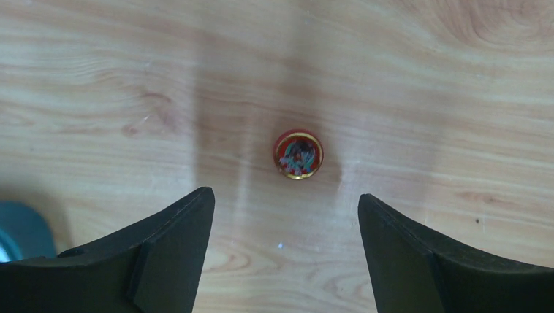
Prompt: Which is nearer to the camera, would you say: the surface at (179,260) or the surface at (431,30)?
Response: The surface at (179,260), it seems.

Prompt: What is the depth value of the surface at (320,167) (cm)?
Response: 17.0 centimetres from the camera.

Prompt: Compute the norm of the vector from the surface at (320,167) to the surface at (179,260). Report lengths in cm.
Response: I'd say 9.1 centimetres.

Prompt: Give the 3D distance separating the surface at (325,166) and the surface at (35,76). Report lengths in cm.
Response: The distance is about 15.0 centimetres.

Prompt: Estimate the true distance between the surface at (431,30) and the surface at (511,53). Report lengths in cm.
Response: About 4.5 centimetres.

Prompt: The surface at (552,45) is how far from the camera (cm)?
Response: About 15.7 centimetres from the camera.

